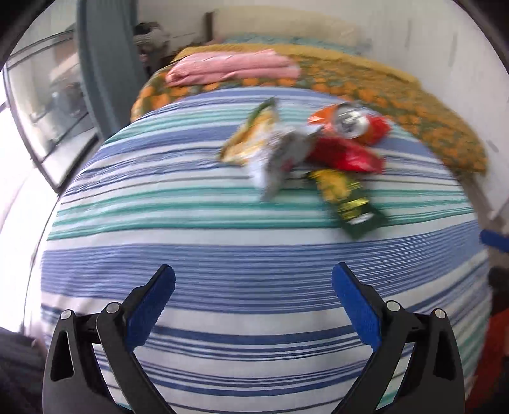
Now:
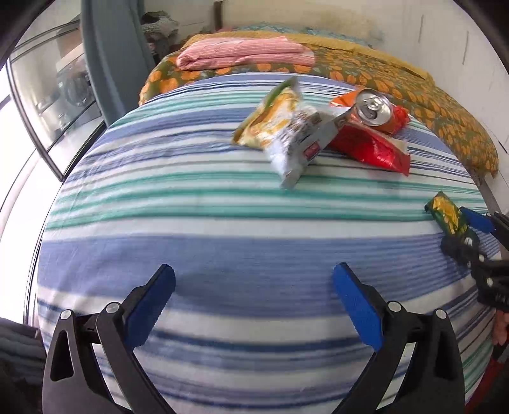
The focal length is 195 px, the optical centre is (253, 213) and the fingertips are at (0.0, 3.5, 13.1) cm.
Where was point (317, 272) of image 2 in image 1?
[294, 274]
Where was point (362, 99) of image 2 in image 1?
[338, 114]
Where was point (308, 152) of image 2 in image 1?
[285, 167]
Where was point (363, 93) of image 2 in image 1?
[340, 107]
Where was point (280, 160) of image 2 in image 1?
[259, 176]
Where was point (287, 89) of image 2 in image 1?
[267, 109]
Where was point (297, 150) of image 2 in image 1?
[274, 166]
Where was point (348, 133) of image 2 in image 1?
[324, 146]
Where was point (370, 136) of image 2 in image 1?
[345, 148]
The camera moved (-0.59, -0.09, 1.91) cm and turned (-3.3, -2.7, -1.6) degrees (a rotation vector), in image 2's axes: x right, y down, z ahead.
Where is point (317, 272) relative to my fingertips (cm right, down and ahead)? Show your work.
In image 1: (294, 274)
Lens distortion: too large to triangulate
Estimated depth: about 11.5 cm
Right of the camera: about 4.0 cm
Down from the camera: about 3.7 cm
Offset = (right, down, depth) - fingertips = (4.0, 3.7, 11.5) - (0.0, 3.5, 13.1) = (4.0, 0.2, -1.6) cm
Between the fingers? maybe
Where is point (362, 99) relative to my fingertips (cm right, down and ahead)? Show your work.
In image 1: (338, 114)
Lens distortion: too large to triangulate
Estimated depth: about 17.6 cm
Right of the camera: about 13.0 cm
Down from the camera: about -13.5 cm
Offset = (right, down, depth) - fingertips = (13.0, -13.5, 17.6) - (0.0, 3.5, 13.1) = (13.0, -17.0, 4.5) cm
Between the fingers? no
